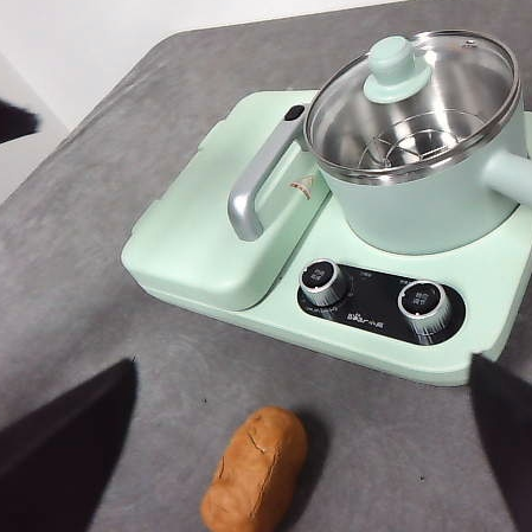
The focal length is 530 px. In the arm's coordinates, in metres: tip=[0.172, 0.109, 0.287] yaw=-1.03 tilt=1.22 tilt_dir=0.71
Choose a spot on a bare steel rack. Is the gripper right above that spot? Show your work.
Bare steel rack: at (417, 141)
Spot straight below the gripper: below the picture
Offset right in the picture: about 0.031 m
Offset up in the picture: about 0.259 m
Picture right, in the arm's axes = (cos(yaw), sin(yaw)) = (cos(-1.03), sin(-1.03)) = (0.515, -0.857)
Picture up, in the arm's axes = (-sin(yaw), cos(yaw)) = (0.857, 0.515)
Move = offset right * picture right + offset up * picture up = 0.031 * (0.515, -0.857) + 0.259 * (0.857, 0.515) = (0.238, 0.107) m
New position = tip + move = (0.172, 0.109) + (0.238, 0.107) = (0.410, 0.216) m
Distance to move = sqrt(0.238^2 + 0.107^2) = 0.261 m
Lined up (within 0.02 m)? 0.261 >= 0.02, so no
